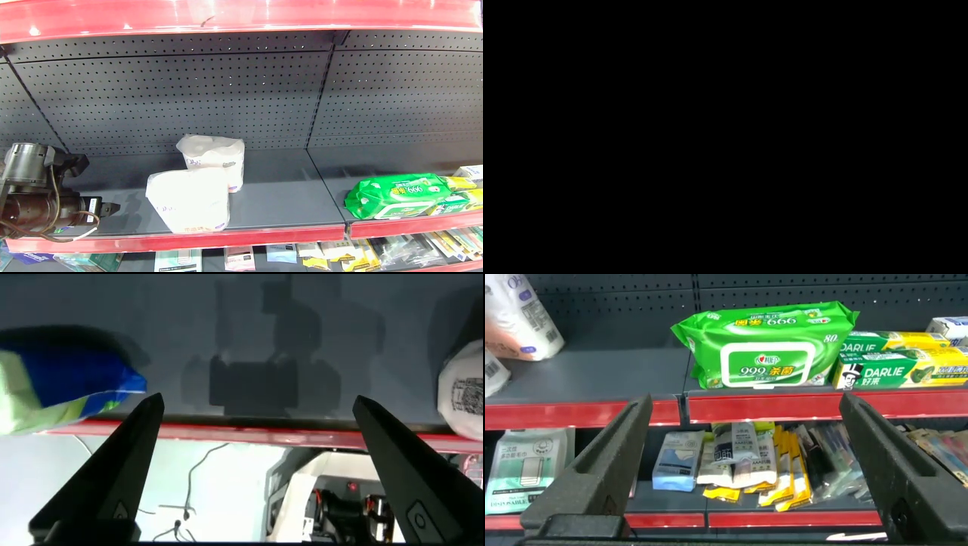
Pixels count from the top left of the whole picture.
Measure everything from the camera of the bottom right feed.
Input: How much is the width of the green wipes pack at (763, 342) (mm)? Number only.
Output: 114
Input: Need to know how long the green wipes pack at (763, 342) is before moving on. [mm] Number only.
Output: 200
